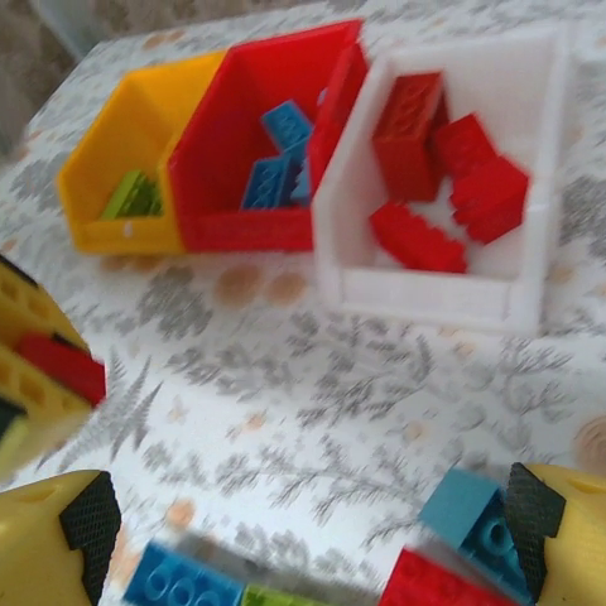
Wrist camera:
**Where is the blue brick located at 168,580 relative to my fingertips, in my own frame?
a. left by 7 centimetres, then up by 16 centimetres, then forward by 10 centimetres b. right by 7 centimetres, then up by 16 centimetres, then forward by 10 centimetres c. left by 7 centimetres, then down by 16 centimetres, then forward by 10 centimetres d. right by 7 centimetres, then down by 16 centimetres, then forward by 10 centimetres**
c

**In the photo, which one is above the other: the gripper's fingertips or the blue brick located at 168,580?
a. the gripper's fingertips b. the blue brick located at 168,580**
a

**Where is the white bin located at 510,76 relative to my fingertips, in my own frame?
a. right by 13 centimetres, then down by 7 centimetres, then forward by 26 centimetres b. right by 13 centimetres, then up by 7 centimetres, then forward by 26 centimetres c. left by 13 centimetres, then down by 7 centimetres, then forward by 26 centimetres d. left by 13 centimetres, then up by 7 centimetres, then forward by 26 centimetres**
b

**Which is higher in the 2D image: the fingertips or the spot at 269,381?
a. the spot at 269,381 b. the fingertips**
a

